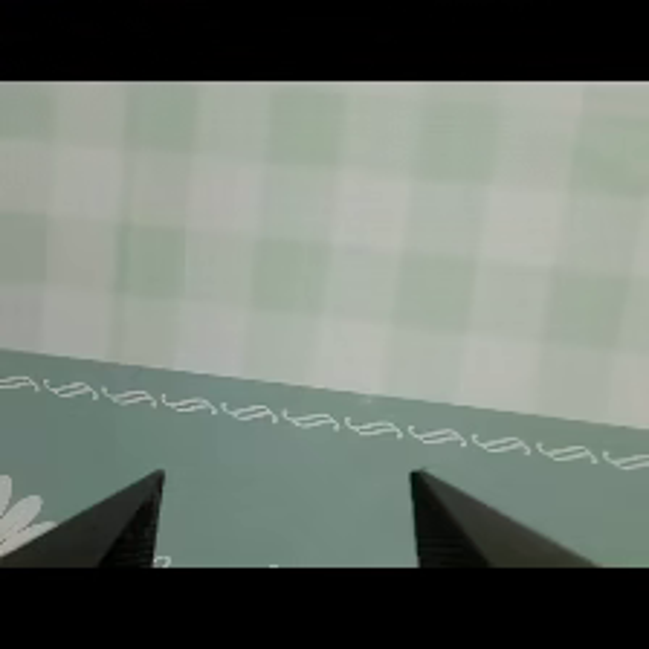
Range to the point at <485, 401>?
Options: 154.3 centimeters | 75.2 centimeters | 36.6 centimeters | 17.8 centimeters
36.6 centimeters
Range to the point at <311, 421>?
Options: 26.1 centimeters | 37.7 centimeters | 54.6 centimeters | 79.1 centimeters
37.7 centimeters
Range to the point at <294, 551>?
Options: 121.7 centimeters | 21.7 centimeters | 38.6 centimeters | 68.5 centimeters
38.6 centimeters
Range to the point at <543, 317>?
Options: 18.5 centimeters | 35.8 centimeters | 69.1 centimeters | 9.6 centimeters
35.8 centimeters
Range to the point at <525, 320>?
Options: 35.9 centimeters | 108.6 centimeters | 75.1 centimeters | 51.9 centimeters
35.9 centimeters
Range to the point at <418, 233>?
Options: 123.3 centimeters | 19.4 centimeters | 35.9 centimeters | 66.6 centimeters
35.9 centimeters
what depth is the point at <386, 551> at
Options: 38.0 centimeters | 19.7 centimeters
38.0 centimeters
